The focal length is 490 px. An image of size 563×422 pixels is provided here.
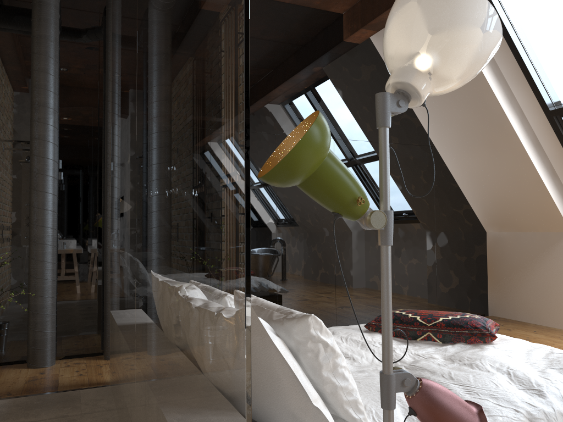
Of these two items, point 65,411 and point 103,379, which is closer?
point 65,411

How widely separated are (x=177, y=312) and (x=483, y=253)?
5.38 metres

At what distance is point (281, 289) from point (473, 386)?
298 cm

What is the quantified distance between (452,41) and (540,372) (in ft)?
5.97

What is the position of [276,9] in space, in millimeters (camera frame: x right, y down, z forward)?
(-53, -2036, 4928)

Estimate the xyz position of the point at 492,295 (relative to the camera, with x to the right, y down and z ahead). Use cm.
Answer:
(253, 101, 583)

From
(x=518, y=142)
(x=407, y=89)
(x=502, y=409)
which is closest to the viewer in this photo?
(x=407, y=89)

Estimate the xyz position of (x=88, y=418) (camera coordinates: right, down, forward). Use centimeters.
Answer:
(-107, 116, 271)

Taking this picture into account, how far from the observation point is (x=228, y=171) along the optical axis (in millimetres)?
867

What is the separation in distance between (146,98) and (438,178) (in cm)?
450

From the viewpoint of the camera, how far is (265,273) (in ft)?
15.6

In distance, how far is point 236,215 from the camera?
32.3 inches

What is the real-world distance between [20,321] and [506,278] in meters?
5.01

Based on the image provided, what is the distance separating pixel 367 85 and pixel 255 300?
12.8 feet

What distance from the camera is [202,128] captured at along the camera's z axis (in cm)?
104

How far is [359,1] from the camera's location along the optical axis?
4947 mm

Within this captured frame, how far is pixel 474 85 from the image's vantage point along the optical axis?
471 cm

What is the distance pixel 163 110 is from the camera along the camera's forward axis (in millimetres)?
1483

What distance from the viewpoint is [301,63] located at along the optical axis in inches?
198

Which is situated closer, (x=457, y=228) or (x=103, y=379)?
(x=103, y=379)

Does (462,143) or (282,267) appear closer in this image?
(282,267)

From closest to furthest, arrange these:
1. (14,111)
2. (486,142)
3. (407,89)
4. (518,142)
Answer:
(407,89) < (14,111) < (518,142) < (486,142)

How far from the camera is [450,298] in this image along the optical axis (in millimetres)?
5665
